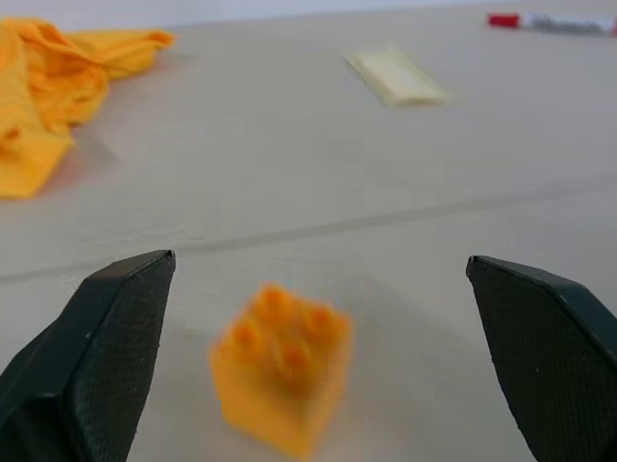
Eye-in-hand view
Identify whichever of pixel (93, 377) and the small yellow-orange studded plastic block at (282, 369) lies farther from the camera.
small yellow-orange studded plastic block at (282, 369)
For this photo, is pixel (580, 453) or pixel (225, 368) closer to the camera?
pixel (580, 453)
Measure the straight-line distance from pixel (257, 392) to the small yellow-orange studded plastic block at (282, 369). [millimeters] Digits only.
11
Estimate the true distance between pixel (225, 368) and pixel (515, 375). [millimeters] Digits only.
84
